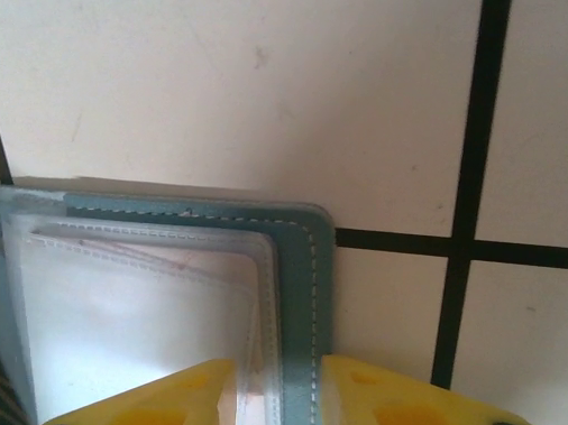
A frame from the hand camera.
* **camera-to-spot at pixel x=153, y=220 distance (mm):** 89
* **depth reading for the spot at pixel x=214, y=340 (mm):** 93
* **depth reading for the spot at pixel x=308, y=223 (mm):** 83
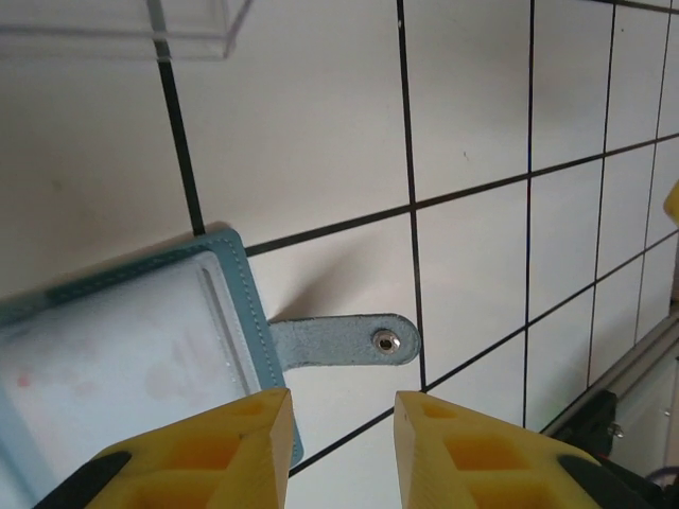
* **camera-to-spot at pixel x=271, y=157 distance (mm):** 150
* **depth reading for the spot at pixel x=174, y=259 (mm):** 134
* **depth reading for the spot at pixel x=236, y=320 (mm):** 151
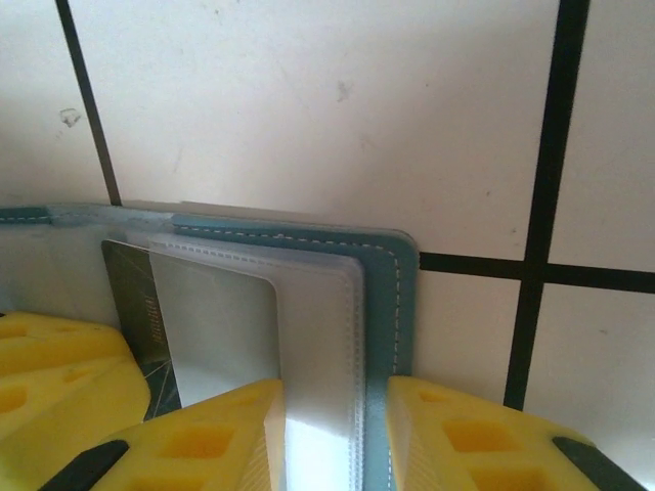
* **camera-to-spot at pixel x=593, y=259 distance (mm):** 69
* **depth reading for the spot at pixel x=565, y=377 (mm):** 79
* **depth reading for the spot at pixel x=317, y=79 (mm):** 74
